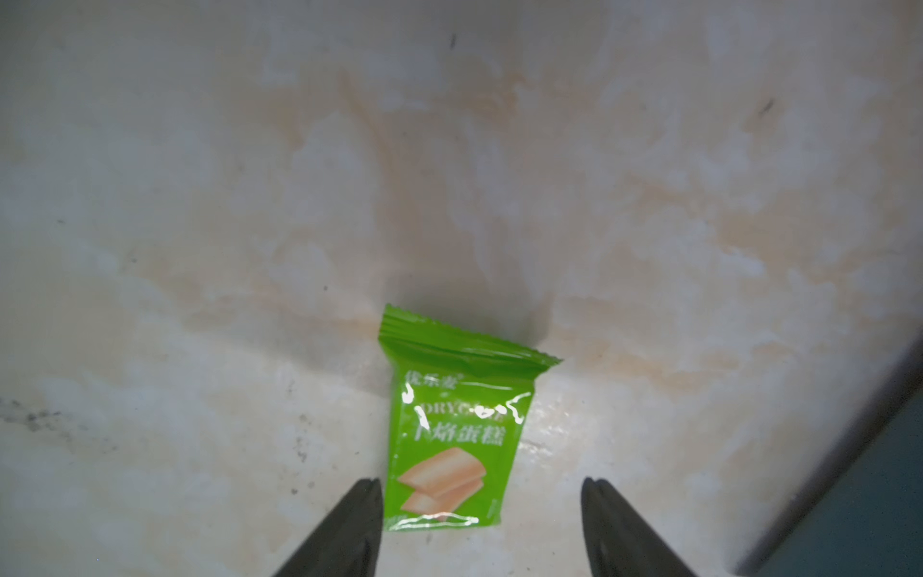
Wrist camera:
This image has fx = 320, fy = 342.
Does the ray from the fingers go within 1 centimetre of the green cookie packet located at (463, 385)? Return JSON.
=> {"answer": false}
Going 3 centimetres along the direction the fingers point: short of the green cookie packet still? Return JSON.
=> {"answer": false}
